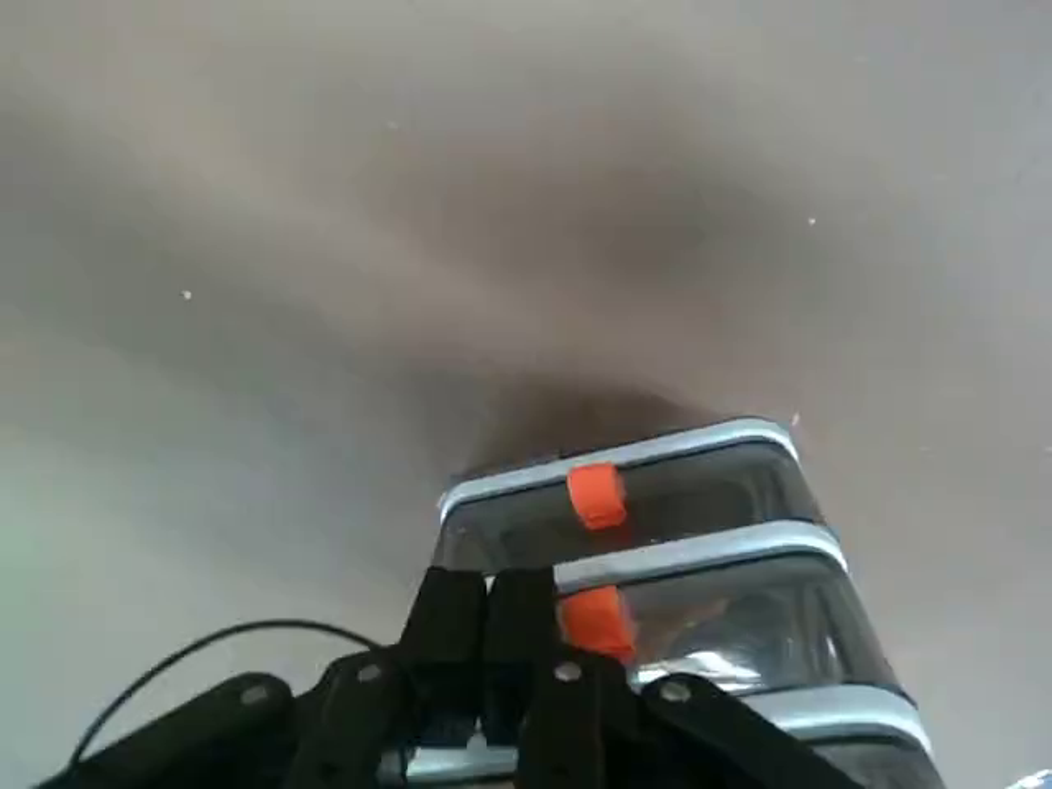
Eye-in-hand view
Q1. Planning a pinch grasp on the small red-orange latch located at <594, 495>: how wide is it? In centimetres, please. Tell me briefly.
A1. 1.6 centimetres

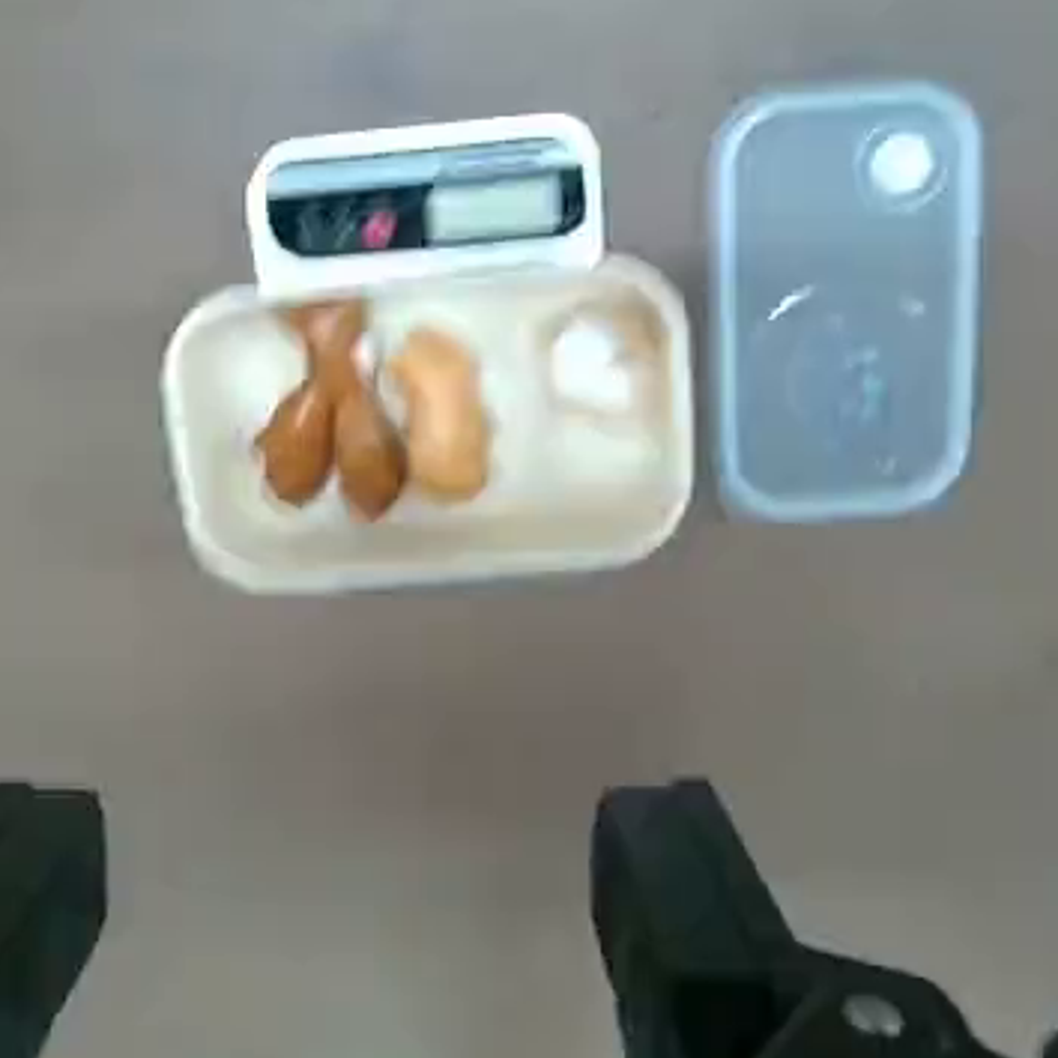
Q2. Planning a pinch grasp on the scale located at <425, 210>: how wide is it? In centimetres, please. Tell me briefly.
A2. 6.2 centimetres

